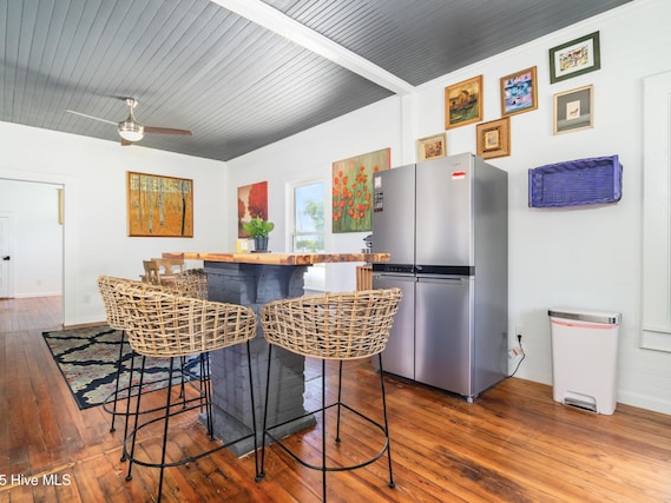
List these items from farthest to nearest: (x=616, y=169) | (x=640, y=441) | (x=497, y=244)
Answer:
(x=497, y=244) > (x=616, y=169) > (x=640, y=441)

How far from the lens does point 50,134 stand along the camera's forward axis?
489 cm

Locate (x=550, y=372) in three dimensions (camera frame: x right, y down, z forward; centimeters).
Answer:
(165, 93, 264)

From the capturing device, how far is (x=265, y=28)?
2.58 meters

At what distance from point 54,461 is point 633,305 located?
139 inches

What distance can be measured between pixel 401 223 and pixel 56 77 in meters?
3.57

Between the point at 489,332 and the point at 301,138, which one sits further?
the point at 301,138

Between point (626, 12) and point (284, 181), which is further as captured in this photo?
point (284, 181)

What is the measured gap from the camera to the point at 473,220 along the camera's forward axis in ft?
7.86

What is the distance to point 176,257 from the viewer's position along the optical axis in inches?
76.7

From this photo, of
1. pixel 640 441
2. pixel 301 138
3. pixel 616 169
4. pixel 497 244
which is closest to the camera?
pixel 640 441

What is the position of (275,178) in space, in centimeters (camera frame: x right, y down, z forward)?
(-93, -114, 540)

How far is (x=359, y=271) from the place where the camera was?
351cm

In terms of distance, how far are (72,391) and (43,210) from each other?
7884 mm

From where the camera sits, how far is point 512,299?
112 inches

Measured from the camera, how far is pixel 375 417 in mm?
2131

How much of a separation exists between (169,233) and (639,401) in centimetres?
622

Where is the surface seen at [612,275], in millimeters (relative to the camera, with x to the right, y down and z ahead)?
(1943, 165, 2391)

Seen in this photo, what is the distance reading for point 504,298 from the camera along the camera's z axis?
9.18 ft

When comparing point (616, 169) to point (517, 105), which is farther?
point (517, 105)

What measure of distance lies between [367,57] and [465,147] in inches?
46.4

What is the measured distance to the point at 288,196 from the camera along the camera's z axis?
5.19 m

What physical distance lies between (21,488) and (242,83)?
336 cm
